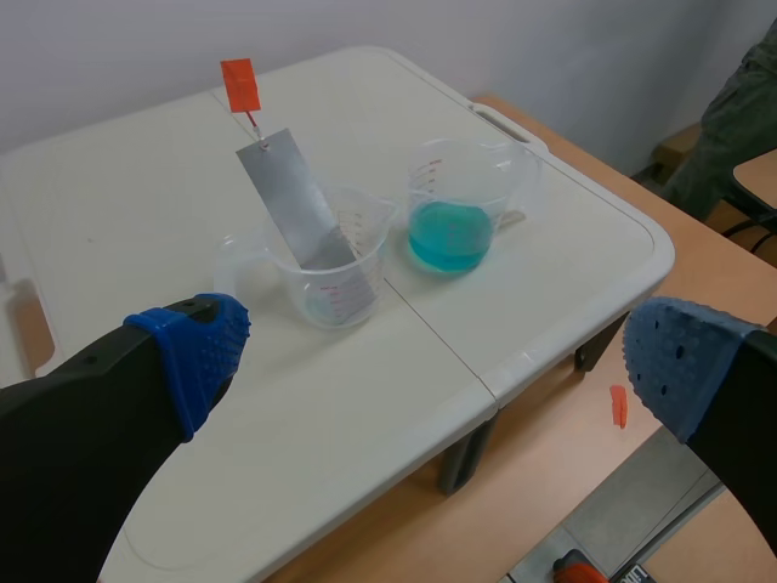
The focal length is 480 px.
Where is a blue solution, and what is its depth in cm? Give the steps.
Position in the image: (452, 233)
Edges: (409, 236), (492, 236)
Apparent span = 492 - 409 = 83 px
Actual span ~ 7.3 cm
Depth = focal length * actual span / apparent span = 480 * 7.3 / 83 = 42.2 cm
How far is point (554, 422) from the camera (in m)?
0.582
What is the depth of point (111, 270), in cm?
42.7
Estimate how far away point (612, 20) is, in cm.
113.4
